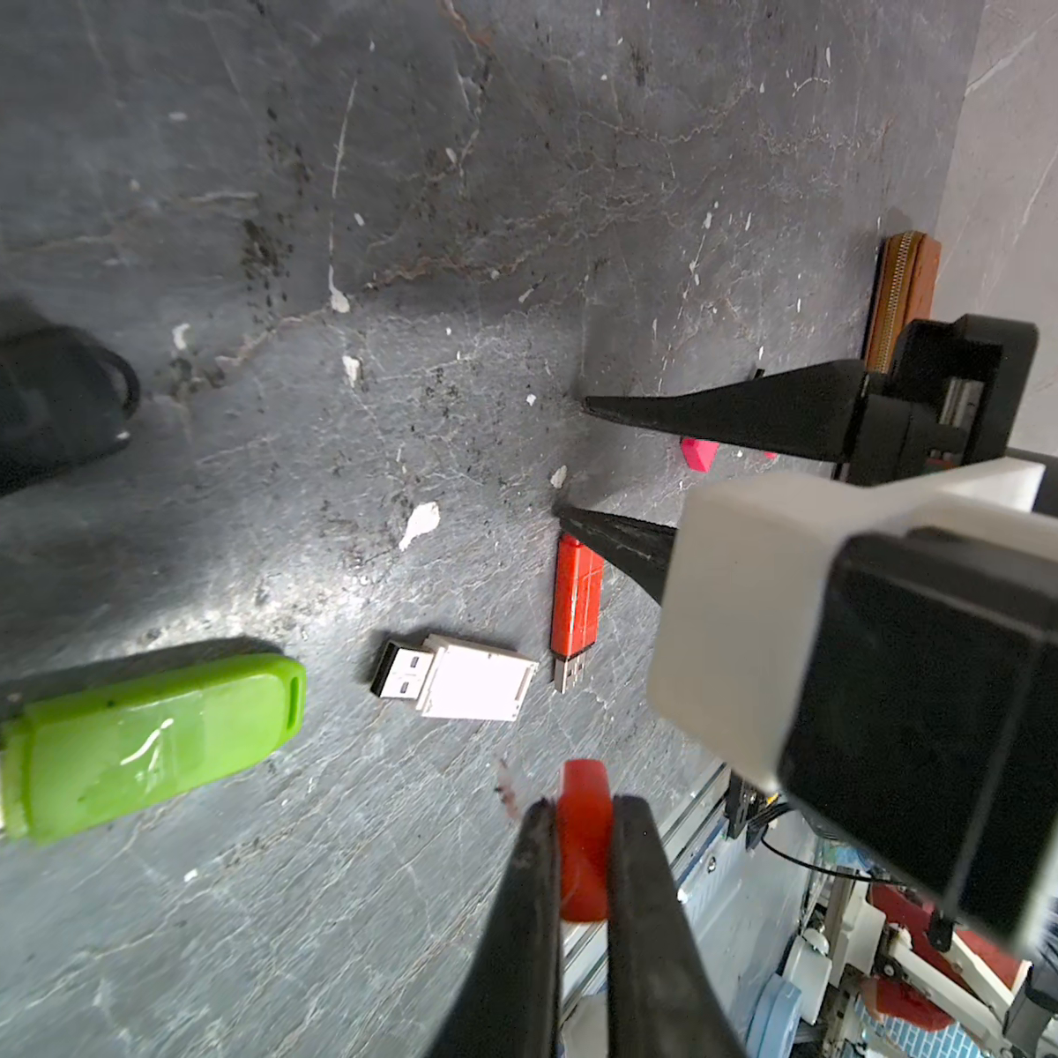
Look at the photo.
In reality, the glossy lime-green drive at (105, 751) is 20 mm wide.
